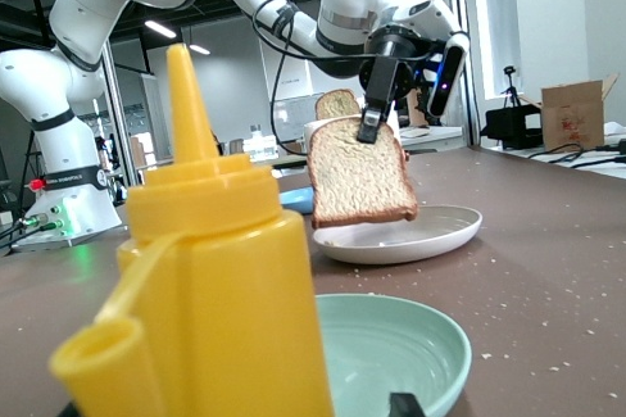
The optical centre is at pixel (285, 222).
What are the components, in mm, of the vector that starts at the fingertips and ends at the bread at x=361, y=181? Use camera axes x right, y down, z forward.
(97, -107, 407)
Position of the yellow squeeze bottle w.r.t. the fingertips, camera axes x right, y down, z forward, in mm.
(-8, -30, -54)
